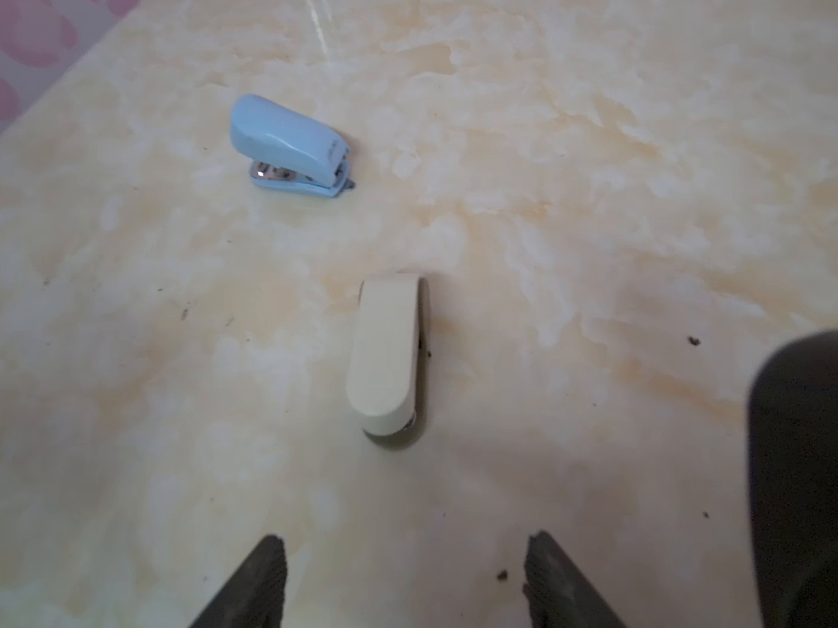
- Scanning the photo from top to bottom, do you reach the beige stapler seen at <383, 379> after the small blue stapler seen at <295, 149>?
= yes
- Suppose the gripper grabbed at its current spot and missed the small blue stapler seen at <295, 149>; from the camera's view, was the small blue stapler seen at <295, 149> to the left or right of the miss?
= left
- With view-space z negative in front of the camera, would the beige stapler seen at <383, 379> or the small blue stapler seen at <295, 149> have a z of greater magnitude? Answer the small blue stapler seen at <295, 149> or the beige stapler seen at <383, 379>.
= the small blue stapler
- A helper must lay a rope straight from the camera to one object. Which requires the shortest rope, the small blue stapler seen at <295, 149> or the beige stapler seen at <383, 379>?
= the beige stapler
